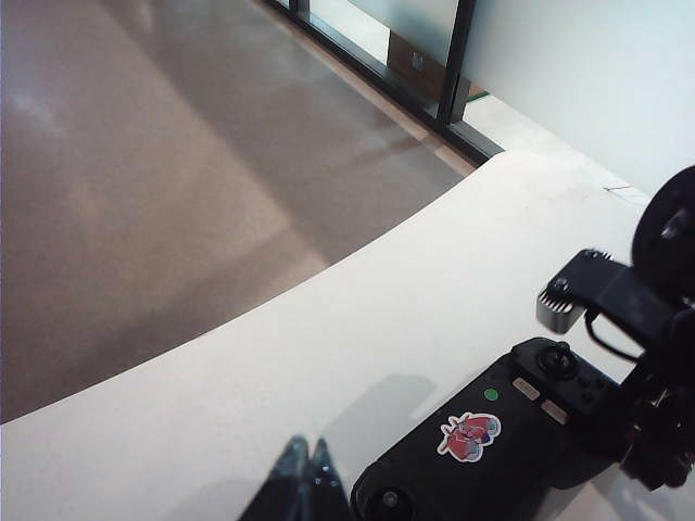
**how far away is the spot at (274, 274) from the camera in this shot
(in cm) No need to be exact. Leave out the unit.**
143

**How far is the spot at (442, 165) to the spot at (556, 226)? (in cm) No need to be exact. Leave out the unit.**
131

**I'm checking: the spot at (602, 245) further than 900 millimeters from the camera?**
Nope.

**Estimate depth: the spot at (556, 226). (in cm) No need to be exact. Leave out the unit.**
54

